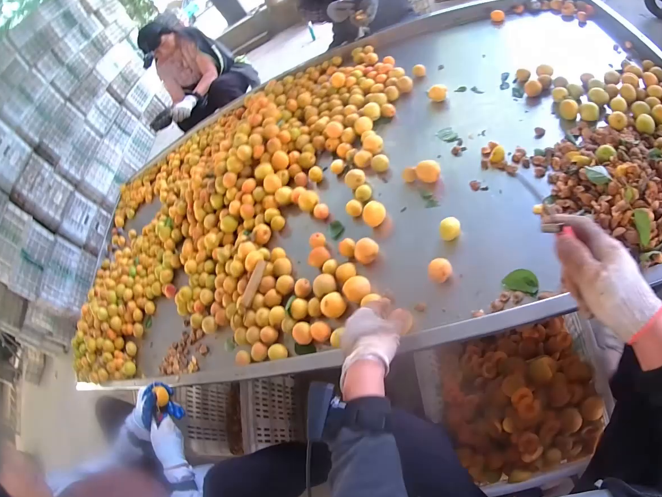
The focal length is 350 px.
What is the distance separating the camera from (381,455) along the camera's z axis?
0.34 m

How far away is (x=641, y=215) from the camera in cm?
36.5

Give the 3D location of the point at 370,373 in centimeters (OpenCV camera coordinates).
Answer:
(4.3, 15.0, 40.1)

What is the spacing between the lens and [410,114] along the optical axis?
32.67 inches

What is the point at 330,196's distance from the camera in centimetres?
83.9

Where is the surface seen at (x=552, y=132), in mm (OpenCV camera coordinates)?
(453, -257, 598)

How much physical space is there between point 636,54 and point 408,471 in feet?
3.67

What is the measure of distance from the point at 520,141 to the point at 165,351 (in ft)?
3.38

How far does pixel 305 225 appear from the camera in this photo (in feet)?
2.68

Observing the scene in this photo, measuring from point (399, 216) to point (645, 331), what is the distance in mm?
527

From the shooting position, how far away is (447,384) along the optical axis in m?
0.68

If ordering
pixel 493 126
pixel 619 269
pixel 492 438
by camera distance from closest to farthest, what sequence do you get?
pixel 619 269 < pixel 492 438 < pixel 493 126

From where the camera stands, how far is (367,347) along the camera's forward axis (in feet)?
1.38

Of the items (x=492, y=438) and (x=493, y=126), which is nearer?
(x=492, y=438)

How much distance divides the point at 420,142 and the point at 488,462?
2.352 ft

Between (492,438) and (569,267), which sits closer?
(569,267)

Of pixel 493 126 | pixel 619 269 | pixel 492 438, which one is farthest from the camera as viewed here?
pixel 493 126

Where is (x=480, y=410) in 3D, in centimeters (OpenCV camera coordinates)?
(28.5, 33.0, 59.7)

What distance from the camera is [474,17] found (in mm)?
990

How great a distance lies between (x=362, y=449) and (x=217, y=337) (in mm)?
510

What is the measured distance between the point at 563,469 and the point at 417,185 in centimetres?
67.0

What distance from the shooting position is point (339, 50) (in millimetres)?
1126
